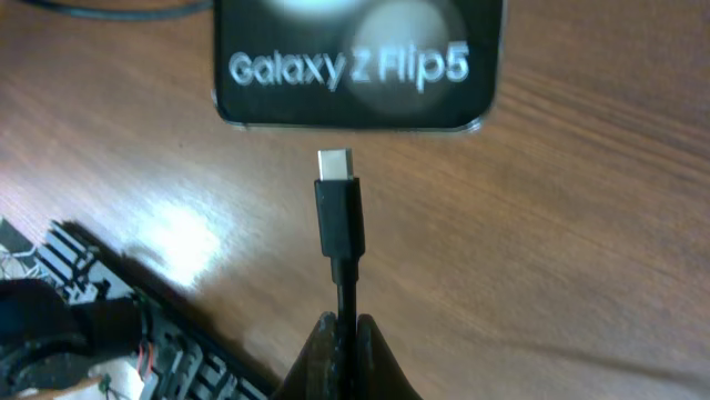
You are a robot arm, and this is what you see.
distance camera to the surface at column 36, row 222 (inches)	20.0
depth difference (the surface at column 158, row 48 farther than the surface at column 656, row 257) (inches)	8.0
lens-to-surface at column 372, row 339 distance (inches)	3.0
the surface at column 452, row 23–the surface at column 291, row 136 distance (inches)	12.4
